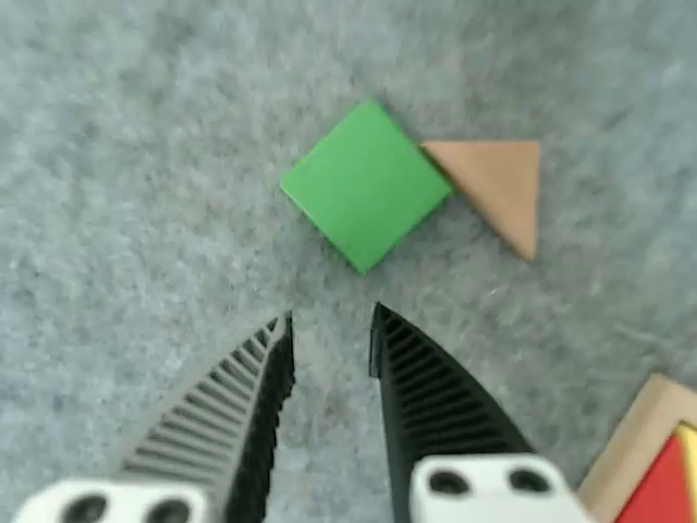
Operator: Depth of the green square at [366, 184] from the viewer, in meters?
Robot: 0.135m
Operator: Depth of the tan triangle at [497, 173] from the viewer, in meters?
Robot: 0.140m
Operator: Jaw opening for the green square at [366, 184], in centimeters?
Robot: 3.4cm
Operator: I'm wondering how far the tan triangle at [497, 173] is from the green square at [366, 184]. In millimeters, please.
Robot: 38mm
